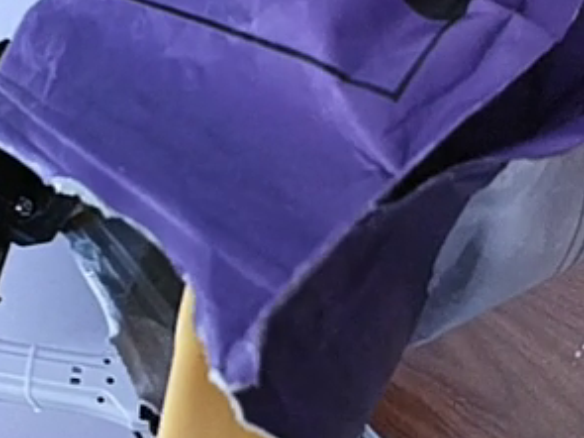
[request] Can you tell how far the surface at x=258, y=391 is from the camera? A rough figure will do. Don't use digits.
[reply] eight centimetres
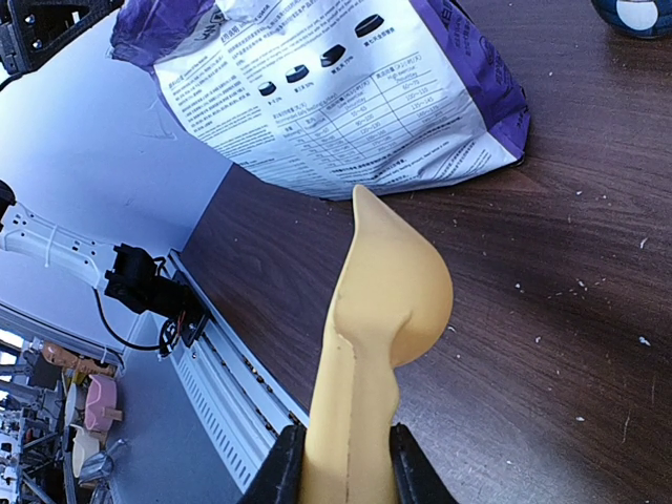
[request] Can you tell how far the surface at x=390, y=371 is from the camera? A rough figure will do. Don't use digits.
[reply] ten centimetres
